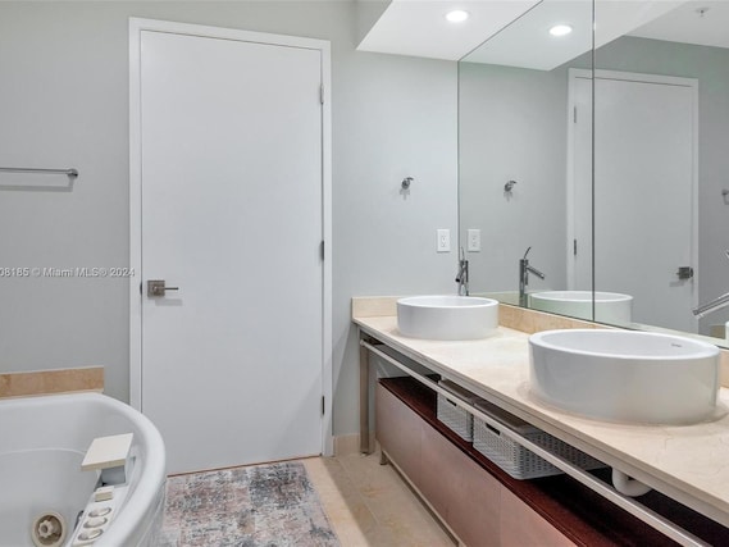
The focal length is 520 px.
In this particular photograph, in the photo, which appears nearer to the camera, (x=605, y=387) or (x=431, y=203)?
(x=605, y=387)

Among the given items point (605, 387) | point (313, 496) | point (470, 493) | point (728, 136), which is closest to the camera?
point (605, 387)

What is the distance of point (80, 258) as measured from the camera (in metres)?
2.30

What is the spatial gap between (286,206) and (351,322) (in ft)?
2.20

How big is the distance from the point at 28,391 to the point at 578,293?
229cm

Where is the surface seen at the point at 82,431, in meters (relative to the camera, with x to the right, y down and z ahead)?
(-1.06, 0.59, 2.00)

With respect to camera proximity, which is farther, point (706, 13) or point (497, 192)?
point (497, 192)

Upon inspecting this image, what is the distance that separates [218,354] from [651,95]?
6.69ft

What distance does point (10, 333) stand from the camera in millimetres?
2235

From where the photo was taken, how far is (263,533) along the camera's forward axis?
196 centimetres

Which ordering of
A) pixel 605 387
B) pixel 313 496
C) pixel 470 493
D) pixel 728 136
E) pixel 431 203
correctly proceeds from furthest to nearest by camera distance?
pixel 431 203, pixel 313 496, pixel 470 493, pixel 728 136, pixel 605 387

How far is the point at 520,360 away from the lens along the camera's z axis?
1.72 meters

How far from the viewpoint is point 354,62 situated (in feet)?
8.72

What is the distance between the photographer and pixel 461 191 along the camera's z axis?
9.25 ft

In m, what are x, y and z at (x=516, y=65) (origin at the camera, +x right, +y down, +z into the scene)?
(0.69, -0.94, 2.35)

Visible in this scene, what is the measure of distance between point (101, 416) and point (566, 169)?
2018 millimetres

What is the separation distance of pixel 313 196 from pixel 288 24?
32.8 inches

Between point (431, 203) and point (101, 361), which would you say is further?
point (431, 203)

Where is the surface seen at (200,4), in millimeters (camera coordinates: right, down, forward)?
(-748, -1231, 2417)

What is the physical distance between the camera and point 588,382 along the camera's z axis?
1.12 metres

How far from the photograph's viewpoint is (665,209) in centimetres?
157

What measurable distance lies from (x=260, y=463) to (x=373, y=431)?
1.96 ft

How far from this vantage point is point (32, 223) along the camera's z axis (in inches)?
88.0
